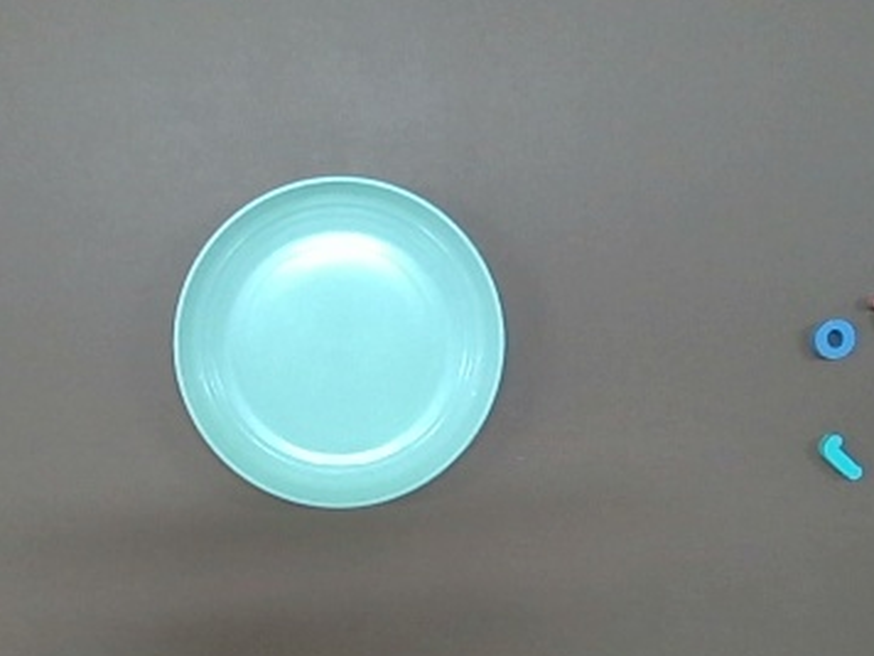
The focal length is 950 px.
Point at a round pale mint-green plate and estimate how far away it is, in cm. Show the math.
Pixel: (337, 315)
Edges: (222, 226), (453, 457)
Apparent size = sqrt((453 - 222)**2 + (457 - 226)**2) = 327 px
True size ~ 19.6 cm
Depth = focal length * true size / apparent size = 950 * 19.6 / 327 = 56.9 cm
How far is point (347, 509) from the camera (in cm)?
60.9
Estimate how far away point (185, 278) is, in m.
0.559
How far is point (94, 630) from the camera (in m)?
0.621
